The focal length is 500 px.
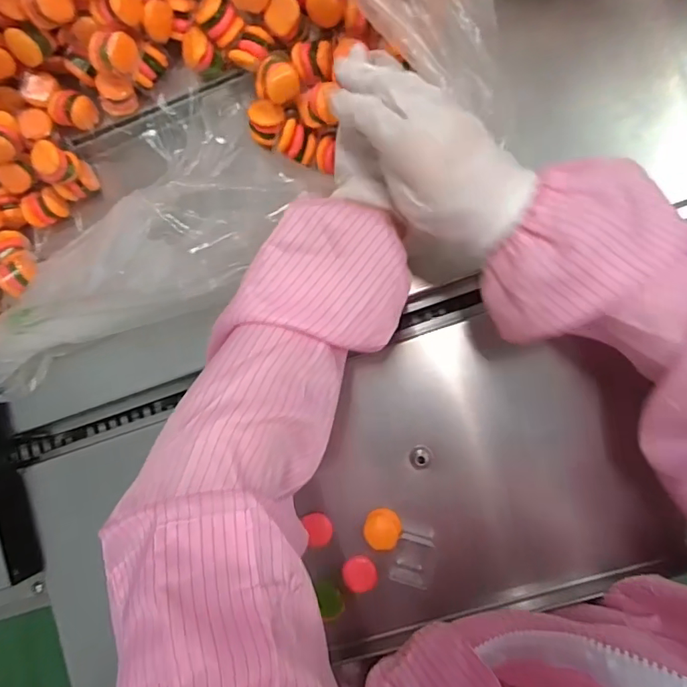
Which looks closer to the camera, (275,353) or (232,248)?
(275,353)

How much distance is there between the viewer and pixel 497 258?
11.07 inches

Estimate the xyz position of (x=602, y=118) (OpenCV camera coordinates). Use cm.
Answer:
(46.3, -40.2, 89.4)

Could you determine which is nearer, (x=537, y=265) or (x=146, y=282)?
(x=537, y=265)

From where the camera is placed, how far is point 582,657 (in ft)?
0.74

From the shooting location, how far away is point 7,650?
4.311ft

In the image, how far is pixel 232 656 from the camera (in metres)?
0.21

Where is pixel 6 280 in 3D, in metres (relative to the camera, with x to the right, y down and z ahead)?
(-0.292, -0.055, 0.432)

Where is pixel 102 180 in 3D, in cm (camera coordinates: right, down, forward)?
(-22.9, -15.5, 47.5)

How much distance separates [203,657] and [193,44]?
16.82 inches

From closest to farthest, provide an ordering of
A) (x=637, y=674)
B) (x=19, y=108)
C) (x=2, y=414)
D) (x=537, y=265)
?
(x=637, y=674), (x=537, y=265), (x=19, y=108), (x=2, y=414)

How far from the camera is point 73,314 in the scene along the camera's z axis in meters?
0.42

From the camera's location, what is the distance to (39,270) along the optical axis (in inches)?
16.83

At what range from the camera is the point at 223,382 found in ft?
0.92

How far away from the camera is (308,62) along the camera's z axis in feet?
1.35

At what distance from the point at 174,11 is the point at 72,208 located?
196 millimetres

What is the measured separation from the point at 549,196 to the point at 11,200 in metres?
0.46

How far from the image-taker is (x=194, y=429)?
10.55 inches

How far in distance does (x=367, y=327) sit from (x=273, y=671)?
7.35 inches

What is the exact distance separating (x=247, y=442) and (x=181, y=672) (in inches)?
4.11

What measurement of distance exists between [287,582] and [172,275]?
24.2 centimetres

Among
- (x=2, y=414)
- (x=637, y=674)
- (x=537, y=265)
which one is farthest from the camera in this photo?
(x=2, y=414)
